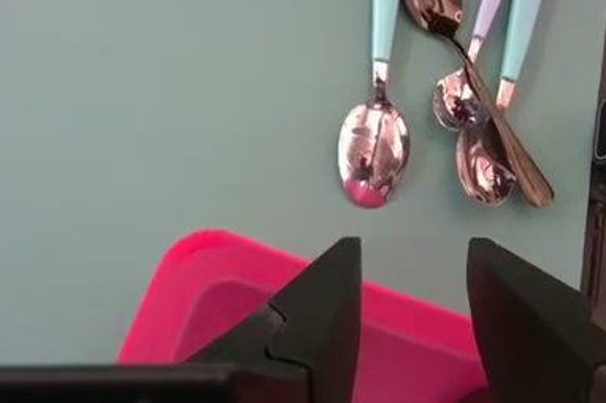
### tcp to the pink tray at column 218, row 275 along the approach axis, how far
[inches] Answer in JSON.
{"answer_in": 4.5}

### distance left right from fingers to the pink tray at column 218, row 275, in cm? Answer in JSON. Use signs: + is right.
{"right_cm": -8.2}

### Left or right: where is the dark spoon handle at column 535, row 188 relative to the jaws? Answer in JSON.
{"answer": "right"}

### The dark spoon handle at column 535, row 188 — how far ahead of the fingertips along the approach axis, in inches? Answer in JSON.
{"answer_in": 6.7}

